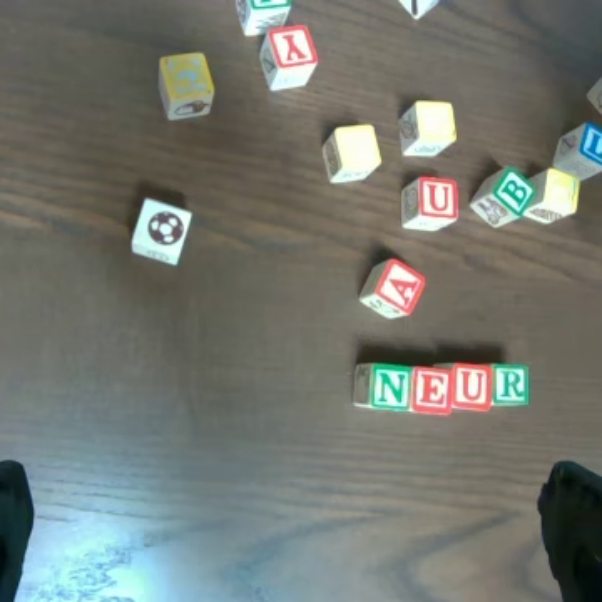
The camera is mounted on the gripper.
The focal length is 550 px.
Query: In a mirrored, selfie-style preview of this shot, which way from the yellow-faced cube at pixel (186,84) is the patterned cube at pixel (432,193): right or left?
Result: left
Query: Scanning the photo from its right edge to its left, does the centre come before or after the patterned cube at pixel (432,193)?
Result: after
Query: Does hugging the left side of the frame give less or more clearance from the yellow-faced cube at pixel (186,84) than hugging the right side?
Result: less
